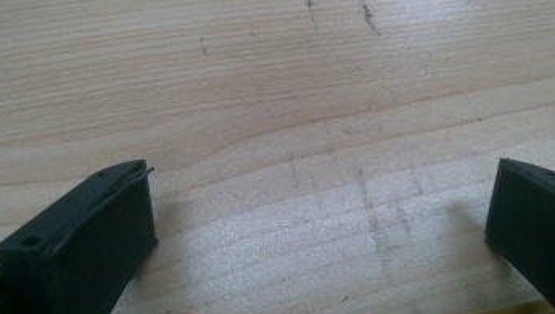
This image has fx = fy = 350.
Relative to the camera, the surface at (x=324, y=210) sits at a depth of 102 mm.
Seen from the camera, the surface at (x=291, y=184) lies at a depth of 106 mm.
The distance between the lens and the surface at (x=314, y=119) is 116 mm.
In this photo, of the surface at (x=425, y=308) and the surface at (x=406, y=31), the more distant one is the surface at (x=406, y=31).
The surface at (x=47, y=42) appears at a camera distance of 133 mm.
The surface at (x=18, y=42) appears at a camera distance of 133 mm.
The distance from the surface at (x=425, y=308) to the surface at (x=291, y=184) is 49 mm.
